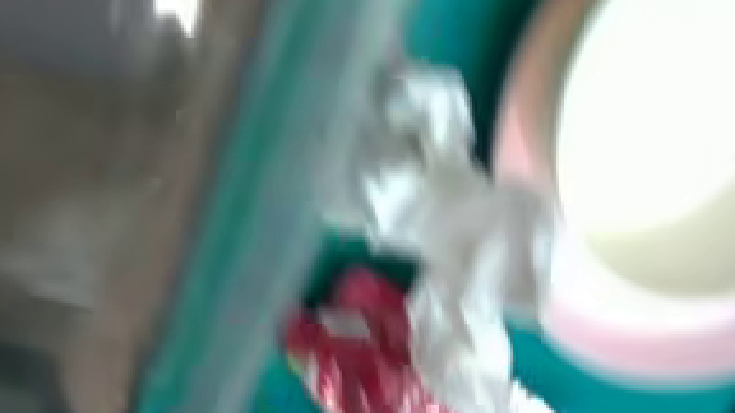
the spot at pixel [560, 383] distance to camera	0.330 meters
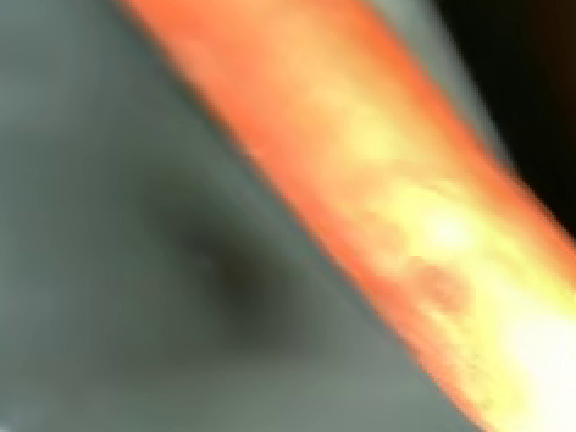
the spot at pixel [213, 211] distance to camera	0.108 meters
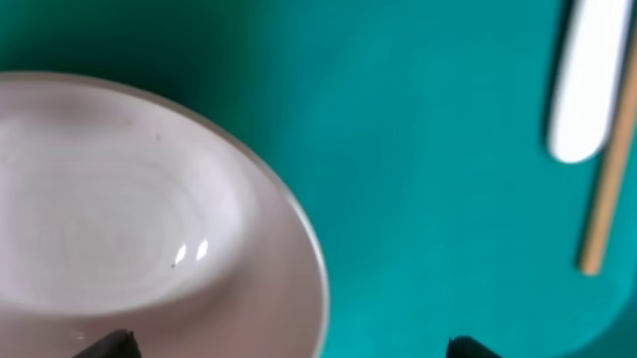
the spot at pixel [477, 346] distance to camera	0.087 meters
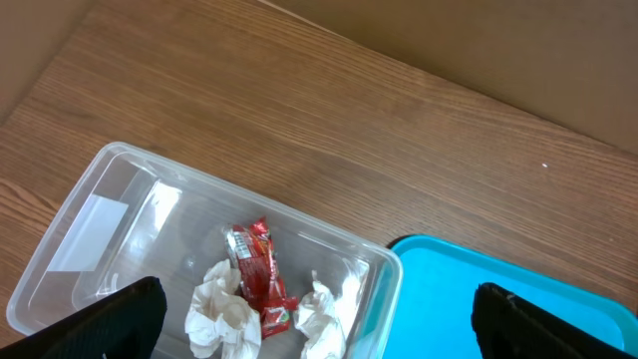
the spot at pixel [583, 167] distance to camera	0.427 meters
